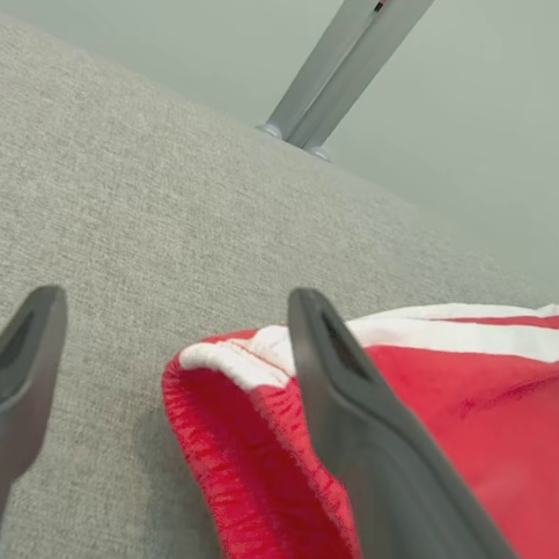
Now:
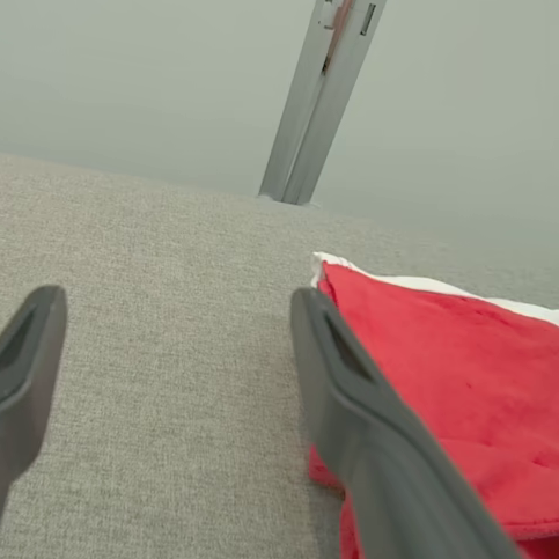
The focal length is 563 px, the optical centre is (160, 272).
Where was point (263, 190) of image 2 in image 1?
[273, 119]
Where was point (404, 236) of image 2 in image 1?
[449, 238]
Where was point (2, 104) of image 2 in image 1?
out of view
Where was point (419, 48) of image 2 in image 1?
out of view
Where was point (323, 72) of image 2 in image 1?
out of view
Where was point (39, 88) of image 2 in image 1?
out of view
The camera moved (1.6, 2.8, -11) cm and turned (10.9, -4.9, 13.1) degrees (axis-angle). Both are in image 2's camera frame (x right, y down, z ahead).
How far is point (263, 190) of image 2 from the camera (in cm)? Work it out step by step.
In image 1: (273, 119)
Lens distortion: small
Corrected for the turn = (273, 119) rotated by (-10.9, 4.9, -13.1) degrees = (293, 201)
Parallax in x = 293 − 263 = 30 px
Pixels from centre = 293 − 160 = 133 px
Depth = (focal length × move right − pixels from centre × move ahead) / parallax = (563 × 1.6 − 133 × (-11)) / 30 = (900.8 − (-1463)) / 30 = 2363.8 / 30 = 78.8 cm
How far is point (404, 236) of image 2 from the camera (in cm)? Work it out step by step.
In image 1: (449, 238)
Lens distortion: small
Corrected for the turn = (449, 238) rotated by (-10.9, 4.9, -13.1) degrees = (507, 272)
Parallax in x = 507 − 404 = 103 px
Pixels from centre = 507 − 160 = 347 px
Depth = (focal length × move right − pixels from centre × move ahead) / parallax = (563 × 1.6 − 347 × (-11)) / 103 = (900.8 − (-3817)) / 103 = 4717.8 / 103 = 45.8 cm
